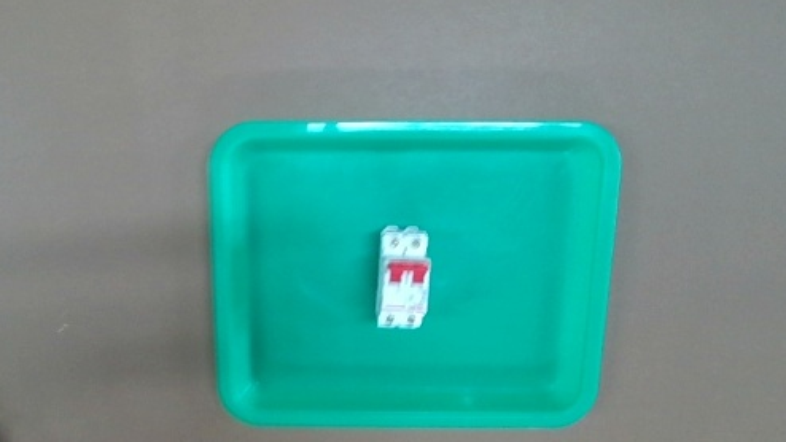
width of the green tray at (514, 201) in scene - 33 centimeters.
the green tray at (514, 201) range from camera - 52 centimeters.
